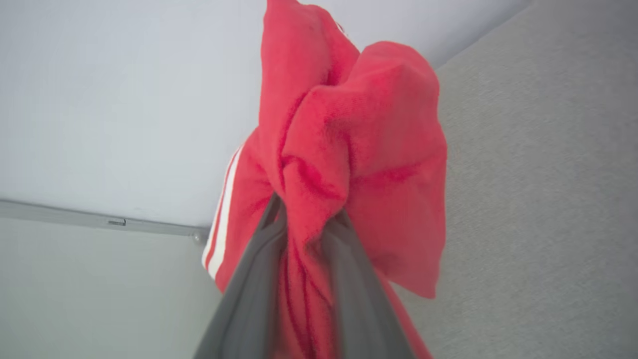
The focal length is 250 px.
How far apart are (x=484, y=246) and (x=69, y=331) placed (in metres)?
0.64

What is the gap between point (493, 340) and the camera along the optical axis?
0.869ft

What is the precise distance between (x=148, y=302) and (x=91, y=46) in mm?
495

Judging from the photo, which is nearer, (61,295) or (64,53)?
(64,53)

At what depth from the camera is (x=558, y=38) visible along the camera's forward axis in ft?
1.20

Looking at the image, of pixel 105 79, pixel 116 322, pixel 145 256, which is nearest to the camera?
pixel 105 79

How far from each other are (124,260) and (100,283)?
0.07 m

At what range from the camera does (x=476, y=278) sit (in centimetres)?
29.1

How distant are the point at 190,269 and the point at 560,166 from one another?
2.579 feet

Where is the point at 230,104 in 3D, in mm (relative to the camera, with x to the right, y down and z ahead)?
(-164, -126, 463)

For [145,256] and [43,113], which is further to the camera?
[145,256]

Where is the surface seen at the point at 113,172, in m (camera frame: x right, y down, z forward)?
(-0.425, 0.003, 0.501)

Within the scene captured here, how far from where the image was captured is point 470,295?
287 mm

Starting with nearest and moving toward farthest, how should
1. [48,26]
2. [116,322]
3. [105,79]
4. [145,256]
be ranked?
[48,26], [105,79], [116,322], [145,256]

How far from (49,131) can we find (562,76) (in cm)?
80.5

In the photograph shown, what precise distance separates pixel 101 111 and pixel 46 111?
7.2 centimetres

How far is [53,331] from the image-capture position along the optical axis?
1.142ft

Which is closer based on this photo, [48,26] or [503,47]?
[48,26]

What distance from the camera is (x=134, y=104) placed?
39.8cm

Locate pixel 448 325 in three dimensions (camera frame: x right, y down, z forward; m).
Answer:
(0.159, 0.186, 0.286)

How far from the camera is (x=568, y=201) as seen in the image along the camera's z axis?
280 mm

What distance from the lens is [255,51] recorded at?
395mm

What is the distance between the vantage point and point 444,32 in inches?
18.87
